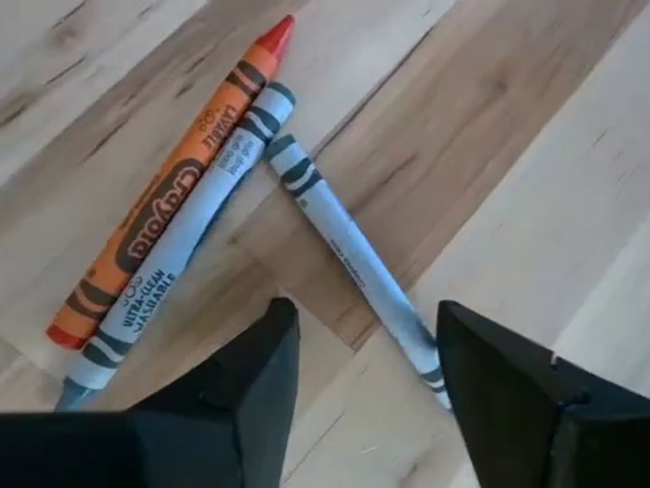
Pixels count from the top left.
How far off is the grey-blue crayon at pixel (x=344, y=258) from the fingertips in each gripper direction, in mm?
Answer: left 7 millimeters, up 14 millimeters, forward 5 millimeters
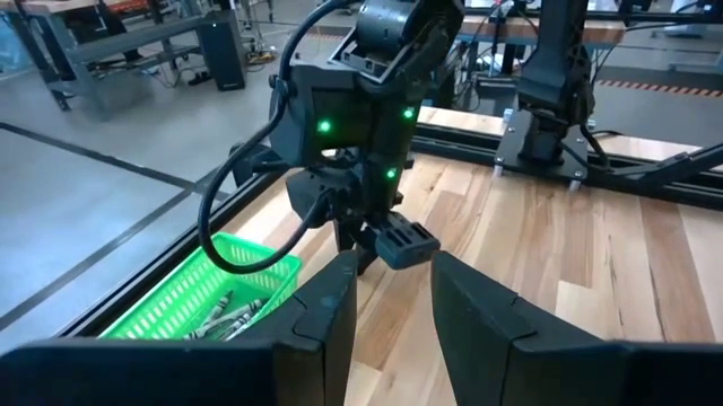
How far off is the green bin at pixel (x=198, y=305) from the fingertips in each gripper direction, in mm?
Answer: left 182 millimeters, down 169 millimeters, forward 221 millimeters
